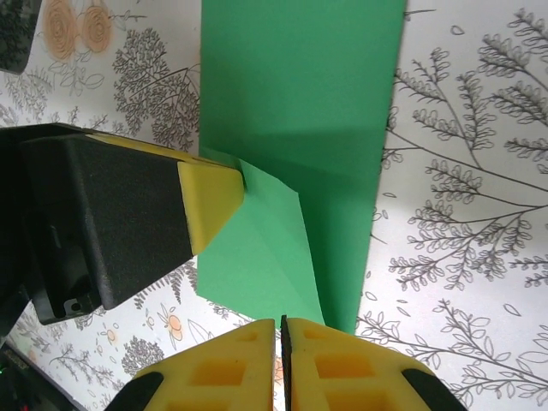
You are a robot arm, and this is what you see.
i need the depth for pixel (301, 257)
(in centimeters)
About 15.1 centimeters from the camera.
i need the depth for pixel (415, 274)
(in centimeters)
About 13.2 centimeters from the camera.
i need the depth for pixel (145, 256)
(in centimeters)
About 11.4 centimeters from the camera.
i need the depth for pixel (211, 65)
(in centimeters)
About 16.3 centimeters from the camera.
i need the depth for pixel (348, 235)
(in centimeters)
About 14.4 centimeters from the camera.
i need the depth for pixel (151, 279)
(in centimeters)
About 11.7 centimeters from the camera.
